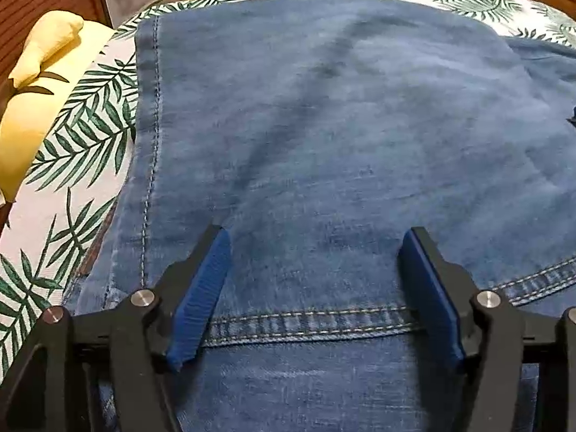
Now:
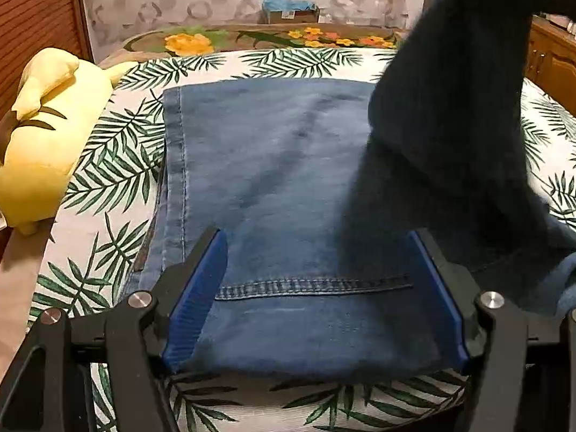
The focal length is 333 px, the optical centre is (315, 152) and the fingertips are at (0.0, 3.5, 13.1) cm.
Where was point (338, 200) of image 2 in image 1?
[383, 170]
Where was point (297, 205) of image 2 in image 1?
[321, 180]
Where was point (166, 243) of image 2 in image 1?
[119, 238]
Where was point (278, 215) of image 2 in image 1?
[292, 197]
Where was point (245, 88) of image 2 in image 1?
[252, 11]
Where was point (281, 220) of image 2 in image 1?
[297, 204]
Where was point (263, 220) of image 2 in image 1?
[267, 205]
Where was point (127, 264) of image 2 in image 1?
[81, 261]
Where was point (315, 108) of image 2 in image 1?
[349, 33]
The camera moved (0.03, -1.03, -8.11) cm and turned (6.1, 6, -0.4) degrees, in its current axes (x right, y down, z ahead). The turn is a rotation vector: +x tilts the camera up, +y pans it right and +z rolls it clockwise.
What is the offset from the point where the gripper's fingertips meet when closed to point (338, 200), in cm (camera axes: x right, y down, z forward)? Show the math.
Match in image 1: (383, 170)
Lens distortion: too large to triangulate
Depth ≈ 21.4 cm
Right of the camera = (x - centre x) × depth / focal length = (338 - 315) × 21.4 / 333 = 1.5 cm
Down from the camera = (y - centre y) × depth / focal length = (200 - 152) × 21.4 / 333 = 3.1 cm
Offset = (right, down, depth) - fingertips = (1.5, 3.1, 21.4) - (0.0, 3.5, 13.1) = (1.5, -0.4, 8.3) cm
Between the fingers? no
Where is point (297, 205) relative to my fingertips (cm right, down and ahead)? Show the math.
Match in image 1: (321, 180)
Lens distortion: small
Corrected for the turn = (321, 180) rotated by (-6.1, -6, 0.4) degrees = (286, 216)
Disparity in x = 286 - 297 = -11 px
Pixels from centre = 286 - 315 = -29 px
Depth = (focal length × move right - pixels from centre × move ahead) / disparity = (333 × 0.03 - (-29) × (-8.11)) / (-11) = (9.99 - 235.19) / (-11) = -225.2 / (-11) = 20.5 cm
Right of the camera = (x - centre x) × depth / focal length = (297 - 315) × 20.5 / 333 = -1.1 cm
Down from the camera = (y - centre y) × depth / focal length = (205 - 152) × 20.5 / 333 = 3.3 cm
Offset = (right, down, depth) - fingertips = (-1.1, 3.3, 20.5) - (0.0, 3.5, 13.1) = (-1.1, -0.2, 7.4) cm
Between the fingers? no
